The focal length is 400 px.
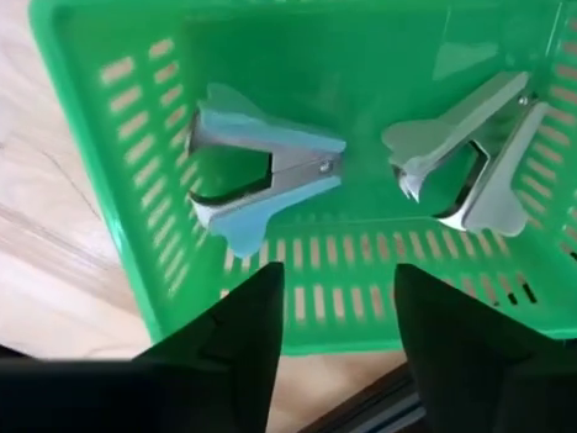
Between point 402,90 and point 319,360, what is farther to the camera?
point 319,360

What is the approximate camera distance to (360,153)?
0.500ft

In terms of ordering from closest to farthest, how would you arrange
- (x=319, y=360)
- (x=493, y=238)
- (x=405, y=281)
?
(x=405, y=281) < (x=493, y=238) < (x=319, y=360)

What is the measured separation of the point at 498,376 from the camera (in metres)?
0.059

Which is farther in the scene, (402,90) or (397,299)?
(402,90)

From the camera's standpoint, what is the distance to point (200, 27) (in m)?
0.127

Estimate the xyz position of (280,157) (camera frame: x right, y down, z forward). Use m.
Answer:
(-0.002, -0.020, 0.134)

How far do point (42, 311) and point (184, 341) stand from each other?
17.6cm

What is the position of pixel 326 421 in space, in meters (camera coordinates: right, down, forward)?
(0.025, 0.132, 0.257)

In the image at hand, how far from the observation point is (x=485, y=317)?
0.237ft

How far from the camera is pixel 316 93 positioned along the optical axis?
0.139m

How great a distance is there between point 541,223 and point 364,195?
0.221 feet

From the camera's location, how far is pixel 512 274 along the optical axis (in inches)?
5.70

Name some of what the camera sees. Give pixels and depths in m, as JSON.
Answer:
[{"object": "long green basket", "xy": [311, 332], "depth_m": 0.133}]

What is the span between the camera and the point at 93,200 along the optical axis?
166mm

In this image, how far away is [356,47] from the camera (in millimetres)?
130

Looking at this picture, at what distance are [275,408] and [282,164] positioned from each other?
18.1cm
